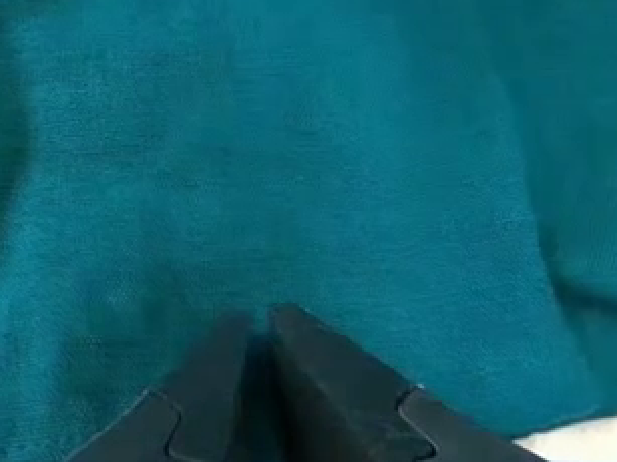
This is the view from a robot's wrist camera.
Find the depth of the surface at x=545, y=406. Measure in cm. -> Roughly 12.0 centimeters
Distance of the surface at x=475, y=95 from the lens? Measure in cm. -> Roughly 12.7 centimeters
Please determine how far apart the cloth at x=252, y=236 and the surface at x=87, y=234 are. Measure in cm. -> Roughly 2.8 centimeters
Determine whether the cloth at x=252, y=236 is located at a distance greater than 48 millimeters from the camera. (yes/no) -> Yes
